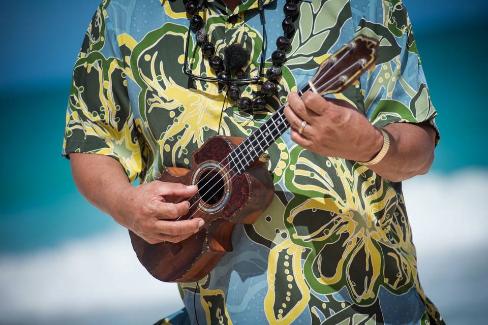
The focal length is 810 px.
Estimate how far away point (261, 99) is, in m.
1.329
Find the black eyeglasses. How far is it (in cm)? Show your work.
Pixel: (229, 80)
Opposite edges: (183, 67), (265, 42)
Size in pixels = √((265 − 183)² + (67 − 42)²) = 86 px
Actual size ≈ 14.3 cm
Distance = focal length × actual size / size in pixels = 810 × 14.3 / 86 = 134.7 cm
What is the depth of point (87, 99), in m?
1.467
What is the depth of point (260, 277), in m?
1.322
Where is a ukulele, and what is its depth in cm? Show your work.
Pixel: (238, 177)
Opposite edges: (153, 275), (362, 37)
Size in pixels = √((362 − 153)² + (275 − 37)²) = 317 px
Actual size ≈ 50.0 cm
Distance = focal length × actual size / size in pixels = 810 × 50.0 / 317 = 127.8 cm
